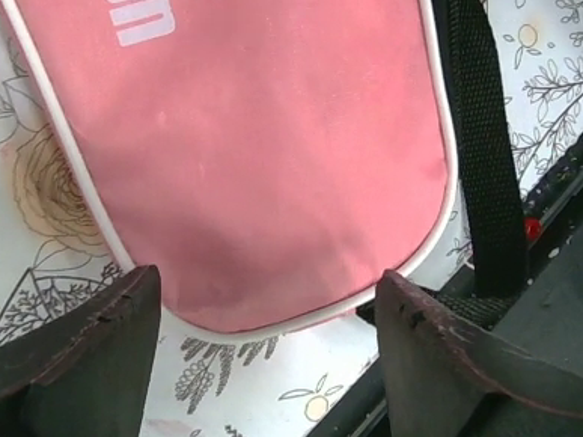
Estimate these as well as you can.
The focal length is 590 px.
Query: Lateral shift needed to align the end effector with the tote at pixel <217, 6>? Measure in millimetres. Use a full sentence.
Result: The left/right gap between the gripper fingers and the tote at pixel <217, 6> measures 12 millimetres to the left.
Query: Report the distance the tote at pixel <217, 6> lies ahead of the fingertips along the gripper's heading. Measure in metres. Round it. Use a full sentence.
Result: Measured along the approach axis, the fingertips are short of the tote at pixel <217, 6> by 0.05 metres.
